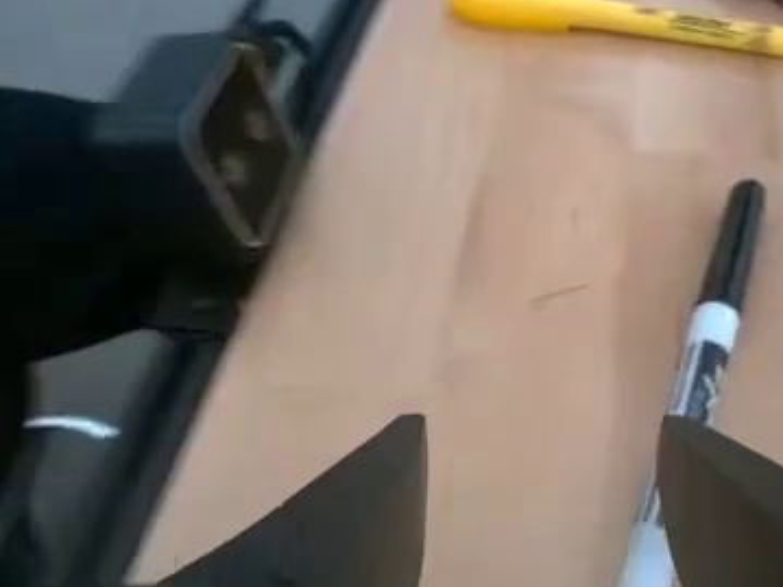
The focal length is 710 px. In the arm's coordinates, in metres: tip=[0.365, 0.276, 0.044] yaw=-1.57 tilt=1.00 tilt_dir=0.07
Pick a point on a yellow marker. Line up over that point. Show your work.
Yellow marker: pixel (504, 5)
Spot straight below the gripper: (555, 559)
Error right in the image ≈ -0.007 m
Error up in the image ≈ 0.197 m
Image right, in the arm's axes = (cos(yaw), sin(yaw)) = (cos(-1.57), sin(-1.57)) = (0.001, -1.000)
Image up, in the arm's axes = (-sin(yaw), cos(yaw)) = (1.000, 0.001)
Move = error right × image right + error up × image up = -0.007 × (0.001, -1.000) + 0.197 × (1.000, 0.001) = (0.197, 0.007) m
Target = tip + move = (0.365, 0.276) + (0.197, 0.007) = (0.562, 0.283) m
Length of the move = √(0.197² + 0.007²) = 0.197 m
Already lined up (within 0.02 m)? 0.197 ≥ 0.02, so no
